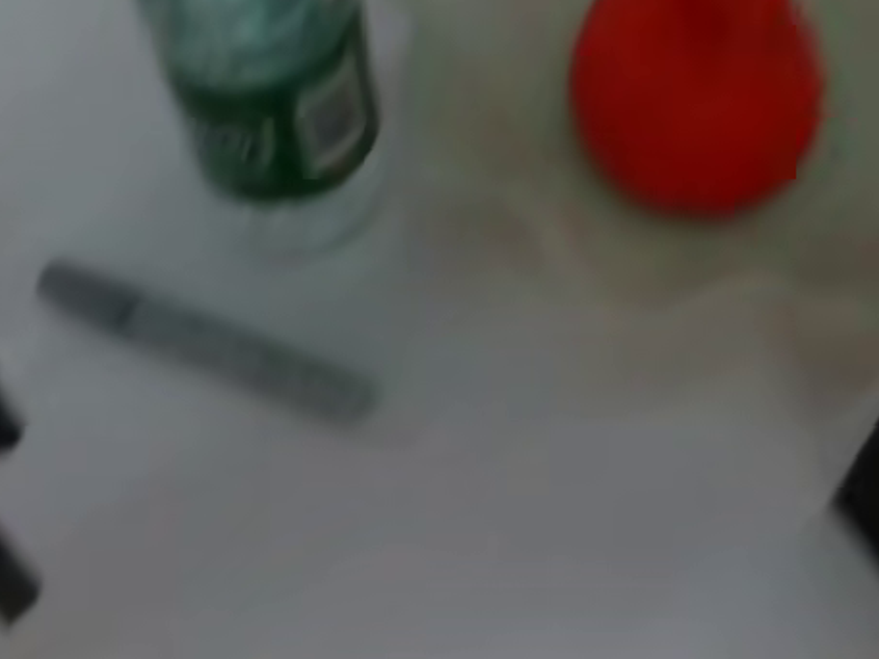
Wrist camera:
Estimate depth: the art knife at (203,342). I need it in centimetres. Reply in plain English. Maybe 37.1 cm.
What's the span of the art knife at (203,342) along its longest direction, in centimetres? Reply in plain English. It's 11.3 cm long.
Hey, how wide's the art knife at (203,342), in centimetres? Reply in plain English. 1.8 cm
